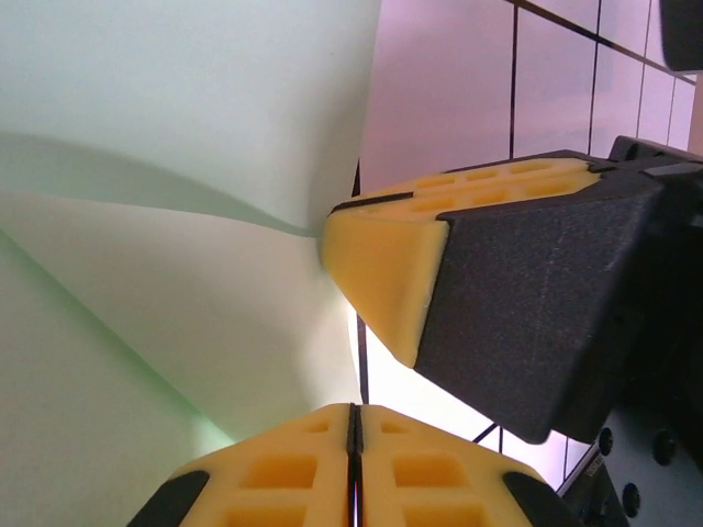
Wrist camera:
Prompt: is the spot at pixel (694,269) further away than 0.06 meters from cam
A. No
B. Yes
Response: B

Prompt: How far would I have to move to get from the spot at pixel (92,320) to the spot at pixel (116,189) in a straight line?
Response: 0.027 meters.

Prompt: Where along the depth axis is the spot at pixel (116,189), counting from the camera?
A. 0.131 meters
B. 0.089 meters
Response: B

Prompt: From where this photo was taken, how far away is the spot at pixel (92,320)?
A. 0.089 meters
B. 0.054 meters
C. 0.033 meters
Response: A

Prompt: Report the depth value at the spot at pixel (112,105).
A. 0.086 meters
B. 0.021 meters
C. 0.043 meters
D. 0.010 meters
Response: A

